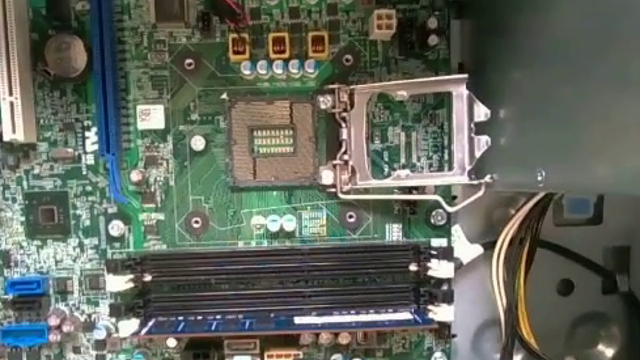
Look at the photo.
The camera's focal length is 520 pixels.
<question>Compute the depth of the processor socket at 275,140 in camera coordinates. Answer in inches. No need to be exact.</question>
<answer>10 in.</answer>
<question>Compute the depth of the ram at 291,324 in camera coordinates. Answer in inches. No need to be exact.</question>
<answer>9 in.</answer>
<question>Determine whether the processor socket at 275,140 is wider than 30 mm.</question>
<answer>Yes.</answer>
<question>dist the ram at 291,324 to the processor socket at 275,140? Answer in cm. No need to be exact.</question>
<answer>9 cm.</answer>
